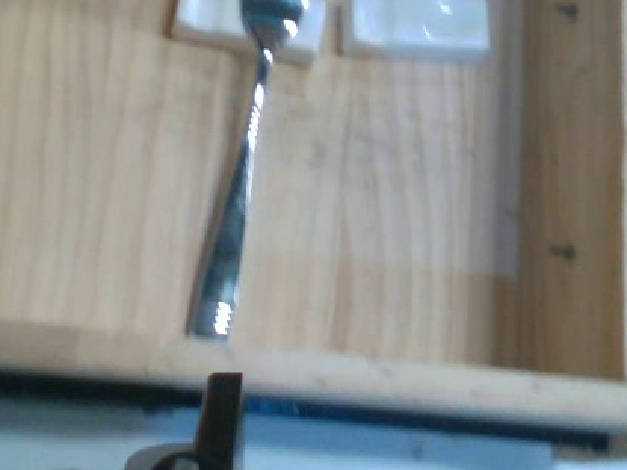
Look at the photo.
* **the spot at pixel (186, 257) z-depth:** 432 millimetres.
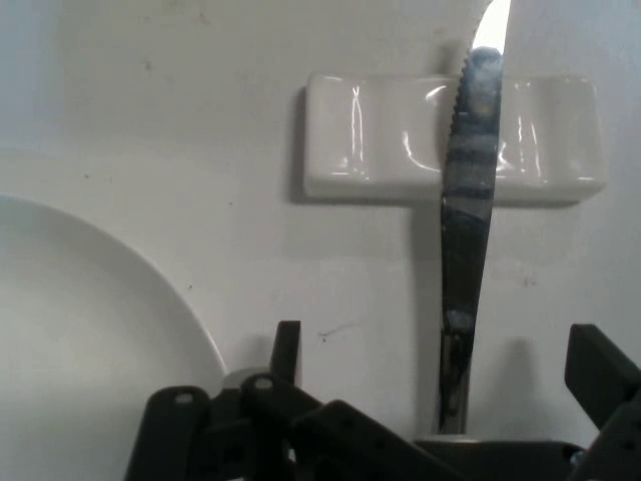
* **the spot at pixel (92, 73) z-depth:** 227 millimetres.
